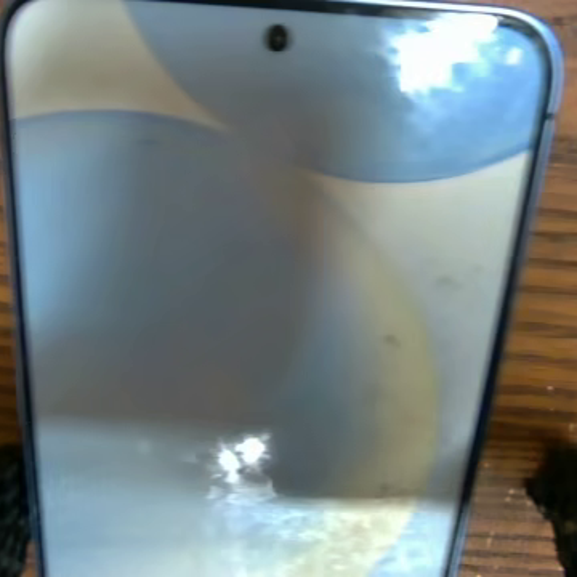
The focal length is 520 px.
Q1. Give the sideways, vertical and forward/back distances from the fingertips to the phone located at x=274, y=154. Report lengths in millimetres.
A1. 1 right, 56 up and 8 forward

